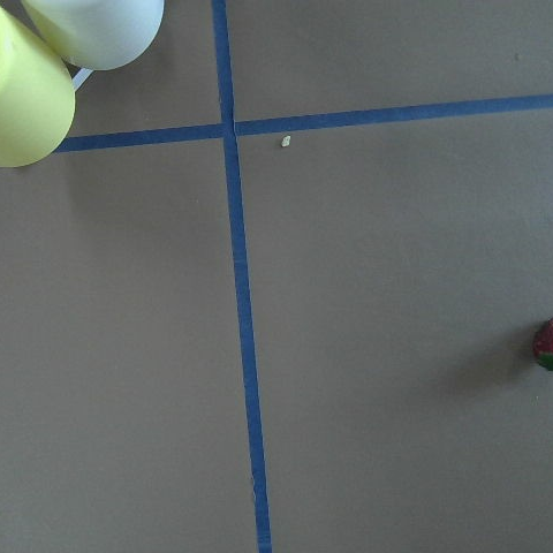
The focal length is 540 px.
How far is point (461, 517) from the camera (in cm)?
38.4
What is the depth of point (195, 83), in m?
0.373
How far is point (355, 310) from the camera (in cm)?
37.9
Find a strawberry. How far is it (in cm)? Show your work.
Pixel: (550, 340)
Opposite edges: (549, 320), (549, 369)
Size in the image = 369 - 320 = 49 px
Actual size: about 3.3 cm
Distance from the camera = focal length * actual size / size in the image = 540 * 3.3 / 49 = 36.4 cm
